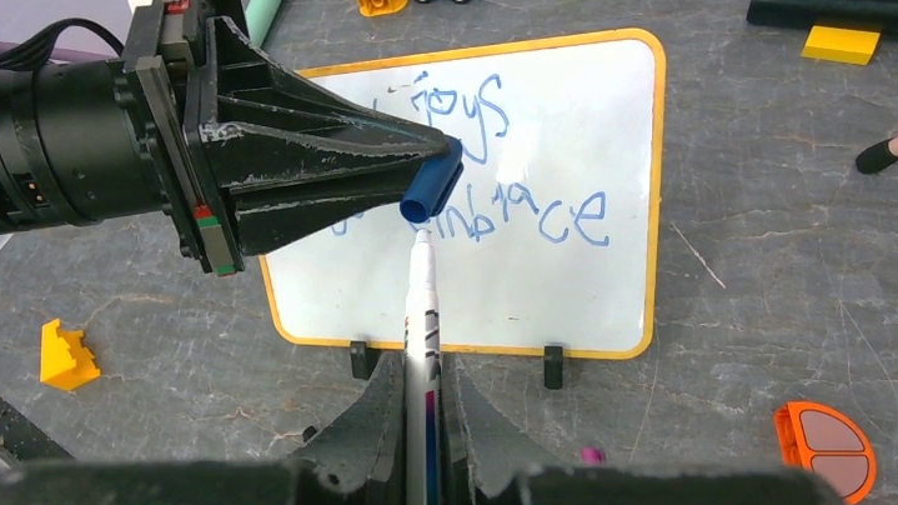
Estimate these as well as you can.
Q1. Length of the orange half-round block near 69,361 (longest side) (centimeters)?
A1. 7.2 centimetres

